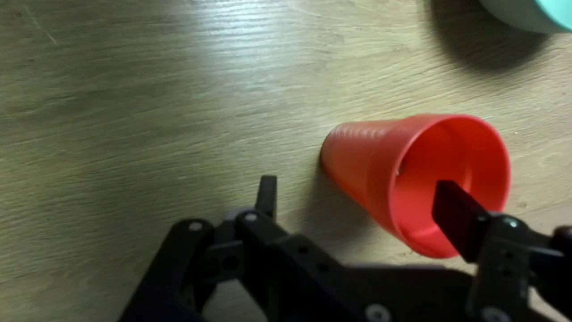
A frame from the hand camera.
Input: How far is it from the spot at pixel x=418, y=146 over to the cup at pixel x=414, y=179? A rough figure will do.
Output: approximately 2 cm
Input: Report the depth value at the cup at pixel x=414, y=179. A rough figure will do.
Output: approximately 23 cm
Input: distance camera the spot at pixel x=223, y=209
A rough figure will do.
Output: approximately 24 cm
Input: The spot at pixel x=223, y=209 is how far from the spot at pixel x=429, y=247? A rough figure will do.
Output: approximately 14 cm
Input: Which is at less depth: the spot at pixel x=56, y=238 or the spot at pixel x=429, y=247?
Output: the spot at pixel x=429, y=247
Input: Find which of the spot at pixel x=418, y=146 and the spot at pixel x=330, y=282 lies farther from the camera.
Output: the spot at pixel x=418, y=146
